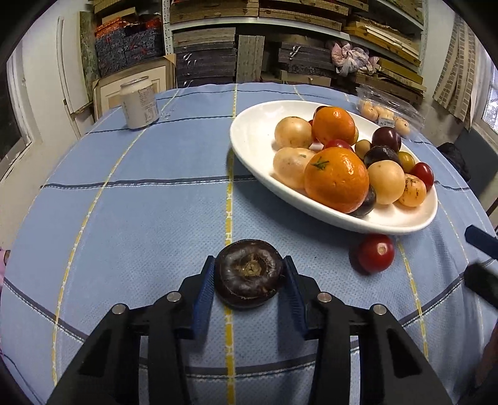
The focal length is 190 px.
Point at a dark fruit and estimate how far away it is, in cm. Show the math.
Location: (249, 266)
Endpoints: (214, 274), (281, 274)
Size in the image = 281 - 214 = 67 px
True size ≈ 3.9 cm
Depth = focal length × true size / size in the image = 190 × 3.9 / 67 = 11.1 cm
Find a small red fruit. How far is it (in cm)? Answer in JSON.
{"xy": [376, 250], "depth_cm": 11.0}
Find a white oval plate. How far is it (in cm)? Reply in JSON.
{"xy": [253, 128], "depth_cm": 21.6}
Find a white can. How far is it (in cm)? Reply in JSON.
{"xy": [139, 104], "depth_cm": 24.4}
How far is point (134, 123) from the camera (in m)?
0.27
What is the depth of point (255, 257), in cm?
10.9
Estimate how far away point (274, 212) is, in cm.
16.2
